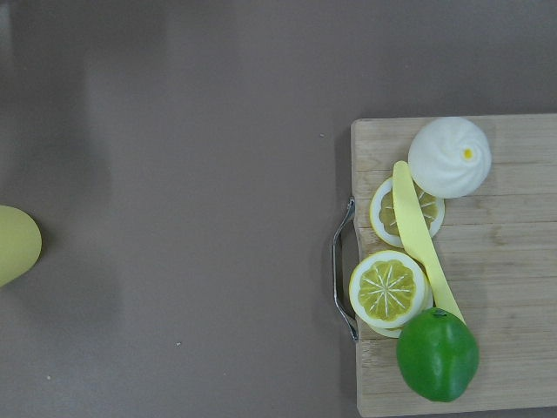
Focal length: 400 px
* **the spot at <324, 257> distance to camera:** 0.335 meters
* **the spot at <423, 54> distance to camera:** 0.333 meters
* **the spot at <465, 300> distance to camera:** 0.326 meters
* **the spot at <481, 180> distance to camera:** 0.294 meters
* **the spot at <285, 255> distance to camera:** 0.335 meters
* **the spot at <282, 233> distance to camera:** 0.334 meters
